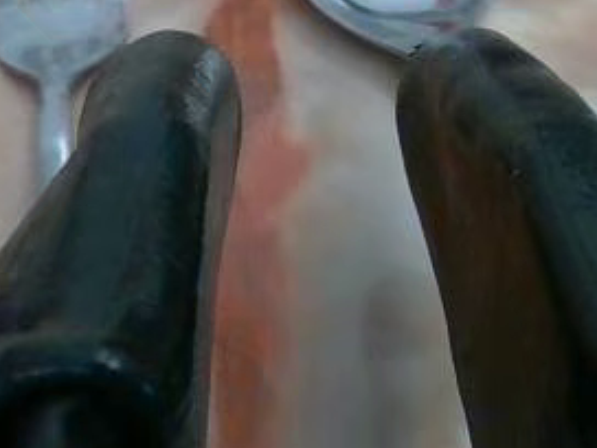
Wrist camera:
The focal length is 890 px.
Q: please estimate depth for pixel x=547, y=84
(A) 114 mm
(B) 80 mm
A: B
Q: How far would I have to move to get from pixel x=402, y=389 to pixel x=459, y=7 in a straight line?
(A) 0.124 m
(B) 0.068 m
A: B
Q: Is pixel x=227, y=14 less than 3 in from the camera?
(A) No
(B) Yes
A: A
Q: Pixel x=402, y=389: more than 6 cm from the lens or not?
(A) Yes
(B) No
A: A
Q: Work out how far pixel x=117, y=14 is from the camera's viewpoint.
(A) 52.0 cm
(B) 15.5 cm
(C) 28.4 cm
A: B
